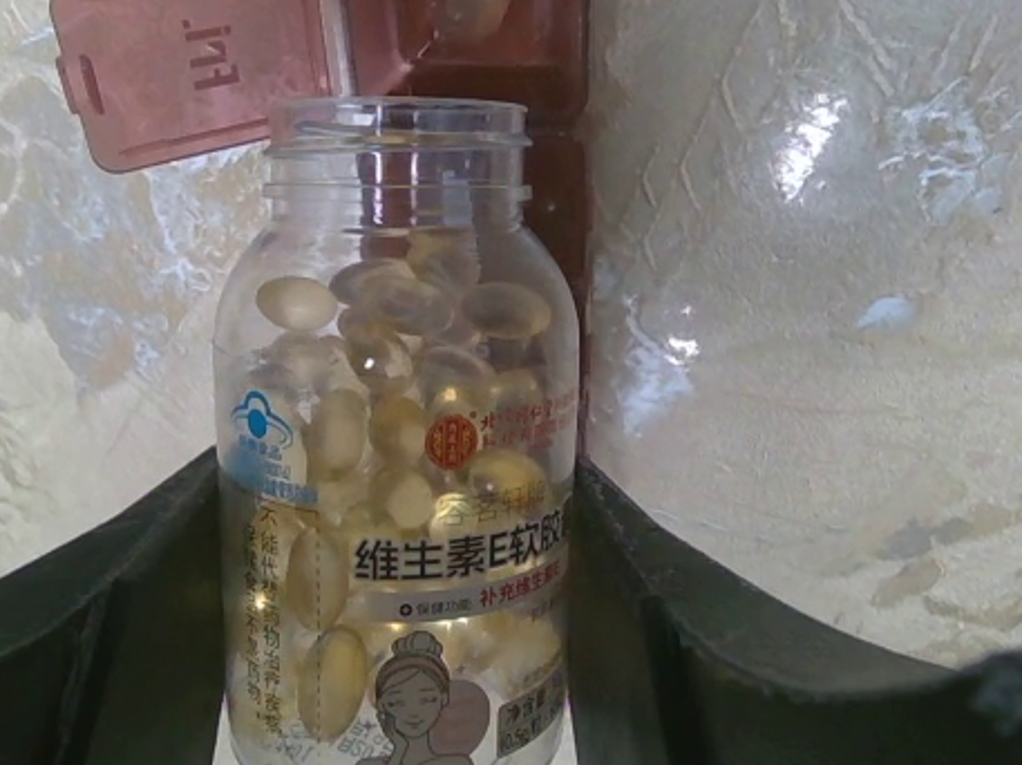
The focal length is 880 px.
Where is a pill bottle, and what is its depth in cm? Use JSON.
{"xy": [399, 343], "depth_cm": 10.6}
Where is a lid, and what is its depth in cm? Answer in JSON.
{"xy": [180, 57], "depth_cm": 12.7}
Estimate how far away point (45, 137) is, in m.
0.186
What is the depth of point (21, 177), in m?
0.194
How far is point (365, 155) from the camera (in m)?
0.107
